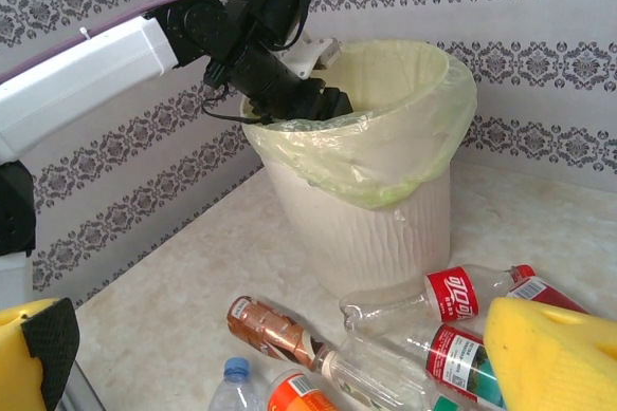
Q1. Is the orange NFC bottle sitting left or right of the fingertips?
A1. Right.

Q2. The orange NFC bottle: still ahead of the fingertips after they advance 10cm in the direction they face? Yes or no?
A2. Yes.

